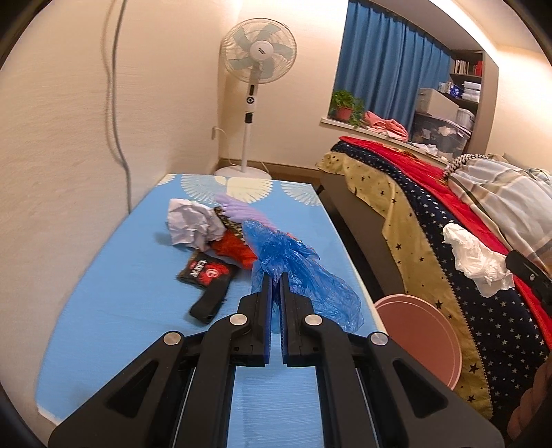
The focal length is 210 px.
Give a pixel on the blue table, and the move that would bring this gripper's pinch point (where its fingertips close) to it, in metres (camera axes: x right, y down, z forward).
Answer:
(121,293), offset (-0.227, 0.064, 0.107)

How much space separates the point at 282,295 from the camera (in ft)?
0.317

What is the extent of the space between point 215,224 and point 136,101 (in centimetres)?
32.3

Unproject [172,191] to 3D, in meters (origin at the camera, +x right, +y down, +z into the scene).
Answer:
(-0.271, -0.089, 0.503)

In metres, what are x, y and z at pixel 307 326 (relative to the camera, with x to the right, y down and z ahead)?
(0.012, 0.038, 0.073)

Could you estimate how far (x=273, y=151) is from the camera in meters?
1.560

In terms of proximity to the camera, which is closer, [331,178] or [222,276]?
[222,276]

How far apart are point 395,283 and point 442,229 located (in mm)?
225

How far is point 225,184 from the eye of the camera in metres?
0.576

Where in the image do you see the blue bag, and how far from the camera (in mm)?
(304, 272), 130 mm

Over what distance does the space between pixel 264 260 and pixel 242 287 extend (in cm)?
19.7

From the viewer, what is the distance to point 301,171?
5.454 ft

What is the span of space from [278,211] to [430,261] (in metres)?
0.402

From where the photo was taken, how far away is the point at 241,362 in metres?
0.064

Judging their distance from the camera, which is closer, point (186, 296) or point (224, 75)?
point (186, 296)

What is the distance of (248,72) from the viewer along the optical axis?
1016 millimetres

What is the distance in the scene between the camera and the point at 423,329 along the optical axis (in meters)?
0.352

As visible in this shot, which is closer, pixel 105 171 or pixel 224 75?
pixel 105 171

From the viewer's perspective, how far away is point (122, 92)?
25.5 cm
